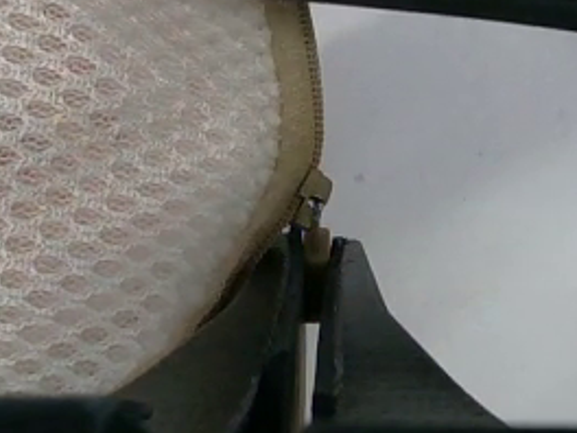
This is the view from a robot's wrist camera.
Prompt: Where along the depth axis is the point at (446, 208), counting from the camera?
A. 0.32 m
B. 1.28 m
C. 0.64 m
D. 0.16 m
Response: A

Prompt: What distance is the point at (62, 127) from the camera at?
A. 0.26 m
B. 0.54 m
C. 0.06 m
D. 0.13 m
Response: D

Prompt: What's the depth of the point at (90, 252) in this frame?
A. 0.13 m
B. 0.47 m
C. 0.89 m
D. 0.25 m
Response: A

